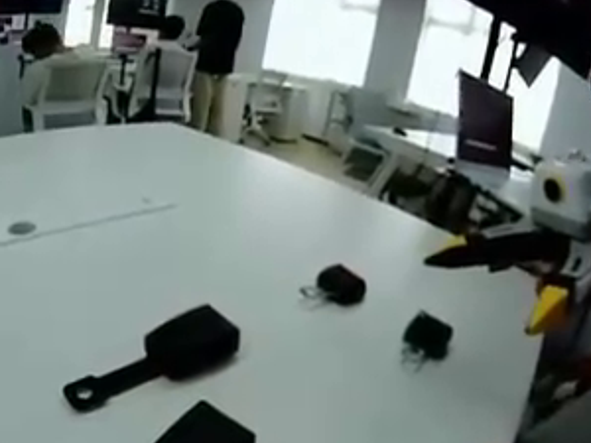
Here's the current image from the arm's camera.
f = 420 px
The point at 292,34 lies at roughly 506 centimetres from the camera.
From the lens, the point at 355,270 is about 56 centimetres away.
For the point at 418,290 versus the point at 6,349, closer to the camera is the point at 6,349.
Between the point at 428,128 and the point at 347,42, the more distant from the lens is the point at 347,42.
